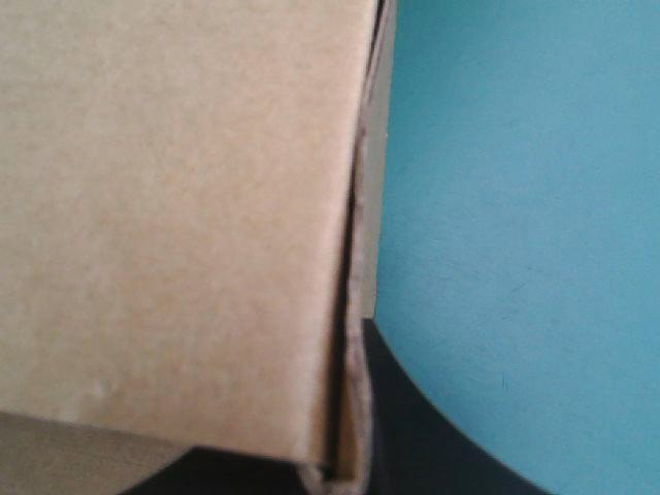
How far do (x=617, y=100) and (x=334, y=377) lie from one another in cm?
24.7

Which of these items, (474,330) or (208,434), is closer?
(208,434)

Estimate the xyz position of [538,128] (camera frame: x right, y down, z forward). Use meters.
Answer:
(0.107, -0.049, 0.262)

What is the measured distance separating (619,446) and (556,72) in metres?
0.181

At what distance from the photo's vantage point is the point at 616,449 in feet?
0.727

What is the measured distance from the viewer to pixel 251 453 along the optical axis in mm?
64

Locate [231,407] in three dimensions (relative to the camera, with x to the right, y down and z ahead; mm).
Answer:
(-13, 25, 70)

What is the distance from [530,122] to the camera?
26.4 cm

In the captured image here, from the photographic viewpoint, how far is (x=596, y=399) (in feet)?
0.746

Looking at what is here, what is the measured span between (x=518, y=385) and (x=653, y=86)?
0.538 feet

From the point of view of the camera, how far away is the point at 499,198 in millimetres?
257

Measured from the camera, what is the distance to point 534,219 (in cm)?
25.1

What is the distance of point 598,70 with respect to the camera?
265 millimetres

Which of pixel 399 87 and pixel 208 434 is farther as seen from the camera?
pixel 399 87

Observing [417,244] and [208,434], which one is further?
[417,244]

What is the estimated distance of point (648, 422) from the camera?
222mm

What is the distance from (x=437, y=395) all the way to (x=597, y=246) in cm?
10.3
